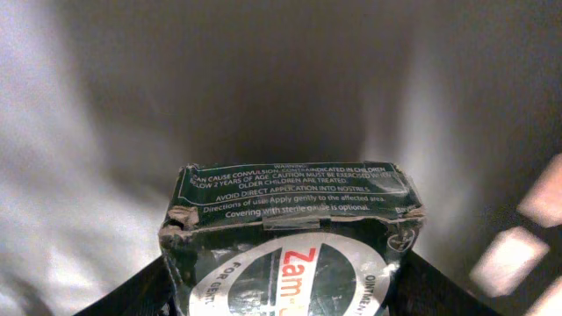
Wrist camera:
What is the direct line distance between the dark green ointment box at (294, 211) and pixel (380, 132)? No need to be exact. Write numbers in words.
Sixty-one millimetres
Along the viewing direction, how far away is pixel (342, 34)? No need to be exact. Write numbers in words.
Ninety-two millimetres
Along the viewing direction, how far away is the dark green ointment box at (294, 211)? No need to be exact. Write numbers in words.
Sixty-three millimetres
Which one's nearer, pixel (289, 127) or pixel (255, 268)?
Pixel (255, 268)
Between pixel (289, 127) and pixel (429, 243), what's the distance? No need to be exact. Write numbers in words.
Ninety-two millimetres
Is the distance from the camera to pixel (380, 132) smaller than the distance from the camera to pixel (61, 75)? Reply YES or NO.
NO
